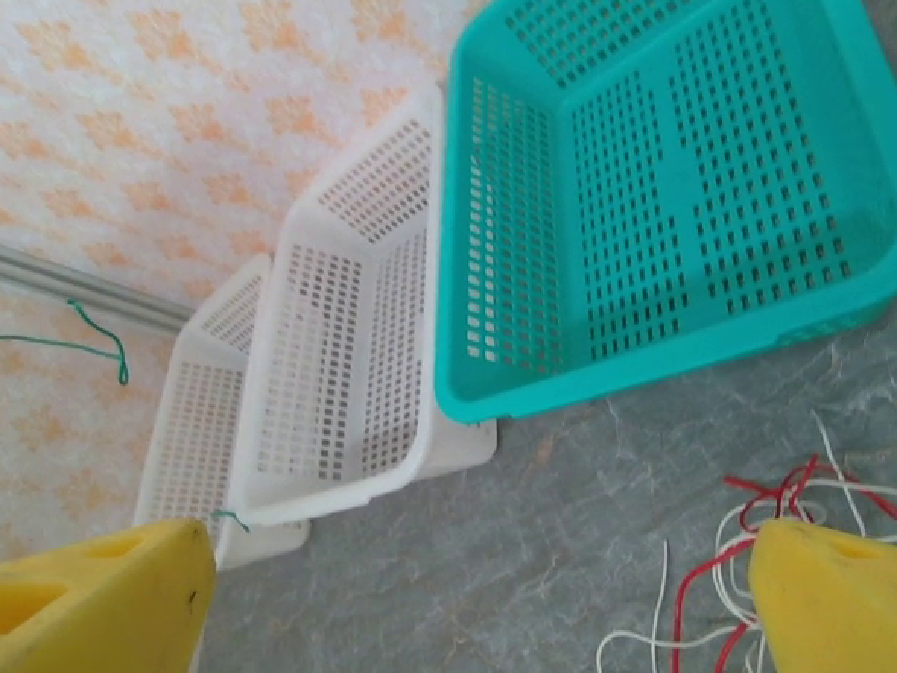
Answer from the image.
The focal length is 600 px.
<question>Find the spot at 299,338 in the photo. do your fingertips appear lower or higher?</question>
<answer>Lower.</answer>
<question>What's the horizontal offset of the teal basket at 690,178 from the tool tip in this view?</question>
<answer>14.5 cm to the right.</answer>
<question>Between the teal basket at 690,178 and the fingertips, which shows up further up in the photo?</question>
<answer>The teal basket at 690,178.</answer>
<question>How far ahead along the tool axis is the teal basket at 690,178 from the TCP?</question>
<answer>34.0 cm.</answer>
